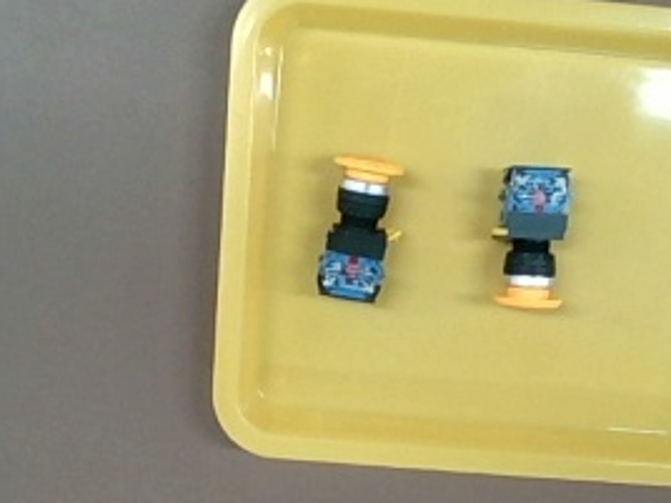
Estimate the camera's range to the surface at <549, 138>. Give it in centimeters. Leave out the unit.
56.4
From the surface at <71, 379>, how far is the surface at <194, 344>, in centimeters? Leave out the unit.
7.7
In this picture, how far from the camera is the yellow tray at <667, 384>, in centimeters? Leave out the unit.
57.8
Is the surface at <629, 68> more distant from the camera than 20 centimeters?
yes
